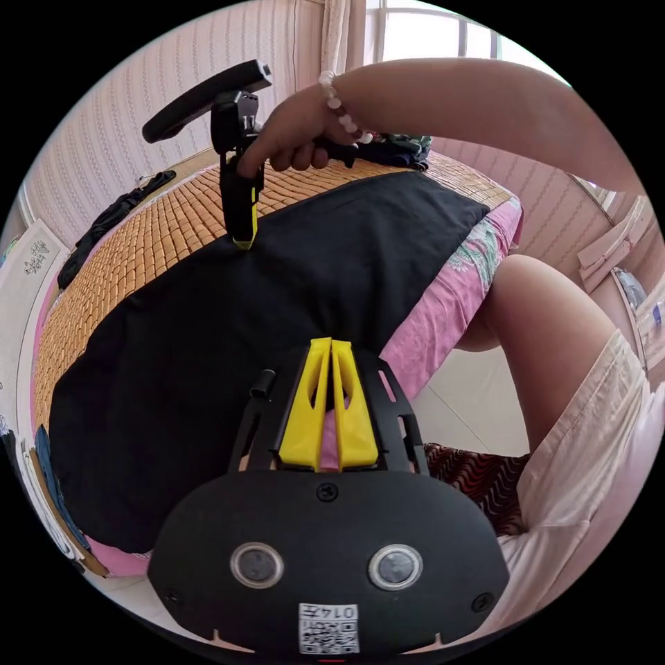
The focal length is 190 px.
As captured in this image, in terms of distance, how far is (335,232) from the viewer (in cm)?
24.6

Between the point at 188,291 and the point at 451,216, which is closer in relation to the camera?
the point at 188,291

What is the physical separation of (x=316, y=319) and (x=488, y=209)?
1.885 feet

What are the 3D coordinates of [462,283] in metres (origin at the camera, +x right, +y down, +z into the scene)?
(0.191, -0.085, 0.252)

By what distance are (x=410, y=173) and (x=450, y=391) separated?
32.71 inches

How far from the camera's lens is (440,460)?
1.280 feet

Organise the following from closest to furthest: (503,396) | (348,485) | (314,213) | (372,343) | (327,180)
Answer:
(348,485)
(372,343)
(314,213)
(327,180)
(503,396)

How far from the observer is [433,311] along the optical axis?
219mm

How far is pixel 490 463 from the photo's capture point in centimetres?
24.5

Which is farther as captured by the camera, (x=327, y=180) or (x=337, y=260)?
(x=327, y=180)

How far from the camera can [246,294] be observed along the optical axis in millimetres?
194

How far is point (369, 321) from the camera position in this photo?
191mm

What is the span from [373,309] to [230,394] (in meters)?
0.160

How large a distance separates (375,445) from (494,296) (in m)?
0.380

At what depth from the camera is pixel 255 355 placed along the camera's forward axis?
16.8 cm

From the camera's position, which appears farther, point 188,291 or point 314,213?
point 314,213

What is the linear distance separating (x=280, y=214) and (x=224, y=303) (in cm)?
17.9

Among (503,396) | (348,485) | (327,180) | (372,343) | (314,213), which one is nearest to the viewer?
(348,485)

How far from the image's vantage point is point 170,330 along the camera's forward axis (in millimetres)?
171

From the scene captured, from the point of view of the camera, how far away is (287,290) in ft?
0.650

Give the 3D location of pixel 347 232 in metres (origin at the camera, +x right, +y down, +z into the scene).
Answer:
(0.016, -0.149, 0.247)

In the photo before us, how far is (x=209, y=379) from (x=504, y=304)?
17.40 inches

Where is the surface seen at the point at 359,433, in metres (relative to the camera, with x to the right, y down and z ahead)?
(0.009, 0.036, 0.069)
